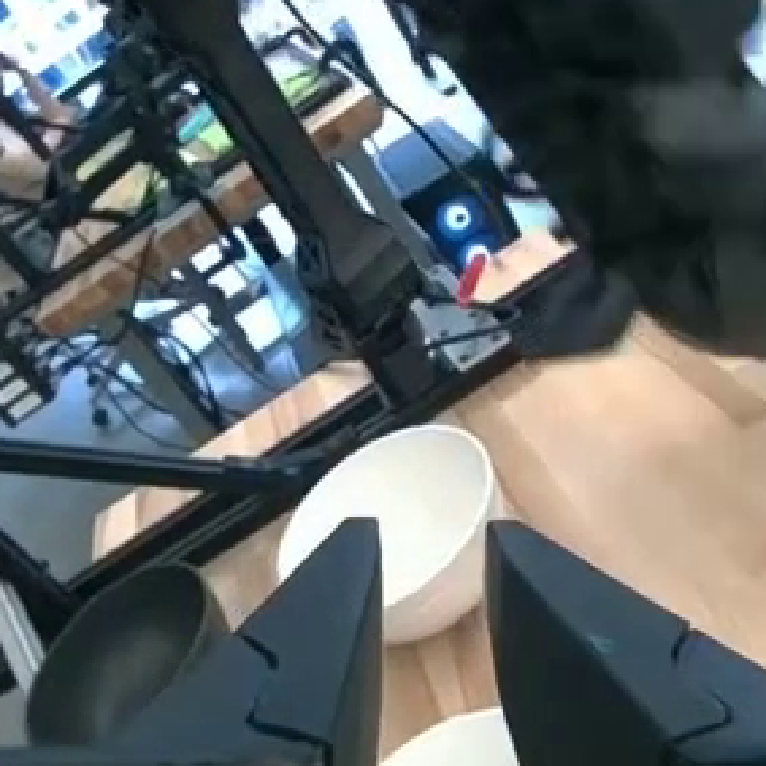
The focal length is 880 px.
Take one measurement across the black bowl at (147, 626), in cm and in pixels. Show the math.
True size: about 14.8 cm
Edge pixels: (28, 731), (201, 580)
Size in pixels = sqrt((201 - 28)^2 + (731 - 580)^2) = 230 px
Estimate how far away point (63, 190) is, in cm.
181.3
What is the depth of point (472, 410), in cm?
70.9
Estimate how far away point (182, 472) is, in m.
0.709
